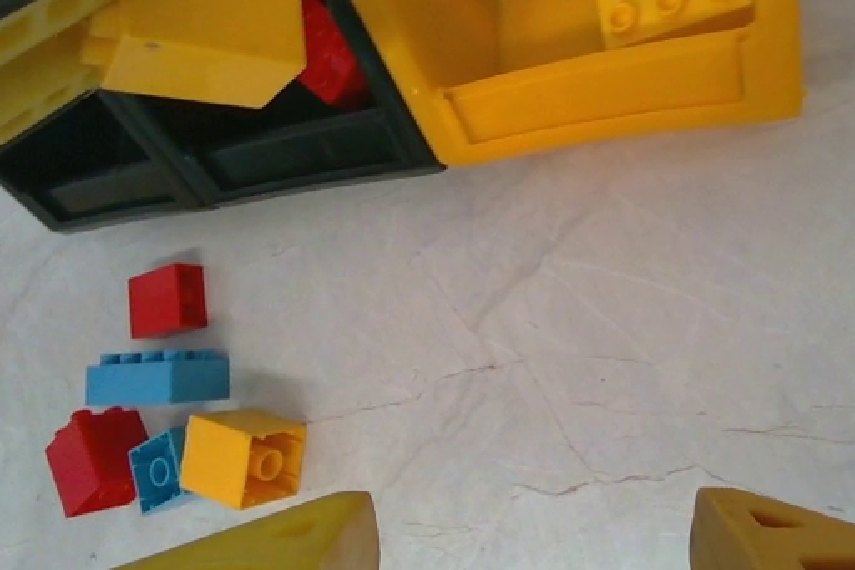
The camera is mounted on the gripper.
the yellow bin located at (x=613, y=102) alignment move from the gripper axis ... 26mm right / 32mm up
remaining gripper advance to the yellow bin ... 137mm
